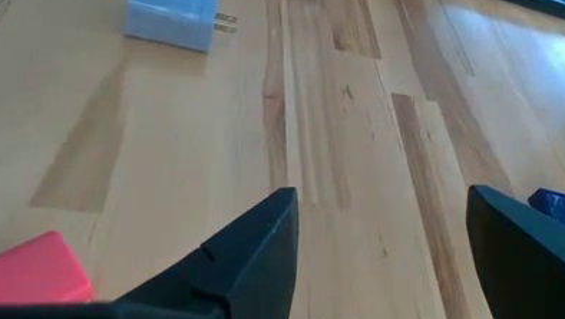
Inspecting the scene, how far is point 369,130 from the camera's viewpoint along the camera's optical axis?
32.9 cm

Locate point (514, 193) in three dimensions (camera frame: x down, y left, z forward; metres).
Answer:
(0.026, -0.173, 0.330)

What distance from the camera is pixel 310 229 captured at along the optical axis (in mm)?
266

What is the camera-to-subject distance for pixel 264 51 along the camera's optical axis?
0.350 metres

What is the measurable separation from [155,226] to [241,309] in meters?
0.185

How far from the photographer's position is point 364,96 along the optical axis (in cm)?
35.1

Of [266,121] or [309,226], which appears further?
[266,121]

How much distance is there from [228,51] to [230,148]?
0.091 meters

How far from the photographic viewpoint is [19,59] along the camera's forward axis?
285 millimetres

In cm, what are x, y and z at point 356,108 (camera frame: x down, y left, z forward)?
(-3.8, -5.5, 34.0)

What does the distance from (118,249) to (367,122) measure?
18.4 cm

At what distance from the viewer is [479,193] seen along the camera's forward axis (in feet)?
0.320

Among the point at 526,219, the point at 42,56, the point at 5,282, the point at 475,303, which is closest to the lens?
the point at 526,219

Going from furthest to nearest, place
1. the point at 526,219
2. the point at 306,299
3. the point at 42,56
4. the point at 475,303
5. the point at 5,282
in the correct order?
the point at 42,56
the point at 475,303
the point at 306,299
the point at 5,282
the point at 526,219

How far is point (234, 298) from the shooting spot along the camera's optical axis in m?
0.065

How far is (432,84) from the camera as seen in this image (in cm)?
38.6

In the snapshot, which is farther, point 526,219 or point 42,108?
point 42,108

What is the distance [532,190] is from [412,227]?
0.124 m

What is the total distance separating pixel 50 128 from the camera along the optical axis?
26.2cm

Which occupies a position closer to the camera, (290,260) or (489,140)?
(290,260)

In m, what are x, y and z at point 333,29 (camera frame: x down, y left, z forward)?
(-0.113, -0.045, 0.394)

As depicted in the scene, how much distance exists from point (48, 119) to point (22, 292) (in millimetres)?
114

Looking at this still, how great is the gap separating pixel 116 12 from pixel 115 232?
170mm
